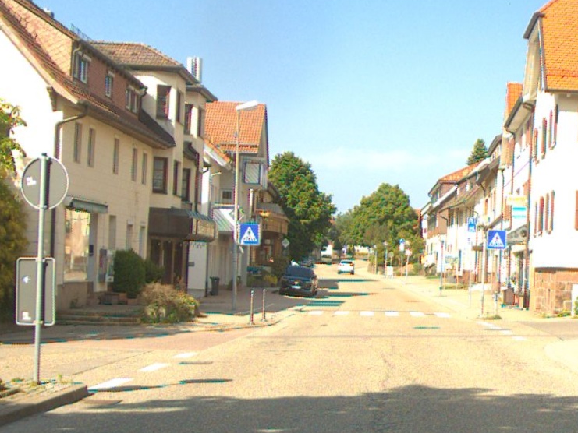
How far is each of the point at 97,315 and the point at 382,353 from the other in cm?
1549

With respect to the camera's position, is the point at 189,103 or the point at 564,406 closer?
the point at 564,406

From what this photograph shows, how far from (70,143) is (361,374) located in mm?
21319

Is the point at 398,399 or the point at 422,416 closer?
the point at 422,416

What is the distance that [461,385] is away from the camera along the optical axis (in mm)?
16877

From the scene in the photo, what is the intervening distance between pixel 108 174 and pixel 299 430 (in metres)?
31.9

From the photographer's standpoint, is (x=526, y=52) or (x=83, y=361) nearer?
(x=83, y=361)

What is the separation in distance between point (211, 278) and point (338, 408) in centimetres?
5493

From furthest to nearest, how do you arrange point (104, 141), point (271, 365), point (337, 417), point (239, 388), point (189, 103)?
point (189, 103)
point (104, 141)
point (271, 365)
point (239, 388)
point (337, 417)

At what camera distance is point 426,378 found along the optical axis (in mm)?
18224

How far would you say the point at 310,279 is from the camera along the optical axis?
71354 mm

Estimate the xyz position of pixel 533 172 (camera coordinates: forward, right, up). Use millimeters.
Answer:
(50955, 9992, 1764)

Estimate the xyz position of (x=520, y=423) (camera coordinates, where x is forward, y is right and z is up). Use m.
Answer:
(12.77, 2.37, -2.03)

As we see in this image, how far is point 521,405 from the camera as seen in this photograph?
47.3 feet

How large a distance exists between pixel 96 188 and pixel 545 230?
16017 millimetres

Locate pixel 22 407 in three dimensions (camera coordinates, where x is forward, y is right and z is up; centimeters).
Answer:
(1322, -268, -186)

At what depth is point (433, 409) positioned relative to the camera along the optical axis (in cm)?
1416

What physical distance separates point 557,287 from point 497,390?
26.9 m

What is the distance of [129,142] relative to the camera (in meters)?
46.3

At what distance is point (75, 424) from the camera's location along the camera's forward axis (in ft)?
41.9

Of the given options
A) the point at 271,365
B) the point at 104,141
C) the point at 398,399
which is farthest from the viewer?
the point at 104,141

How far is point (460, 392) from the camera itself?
52.6 feet

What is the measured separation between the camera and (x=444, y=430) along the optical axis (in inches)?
483
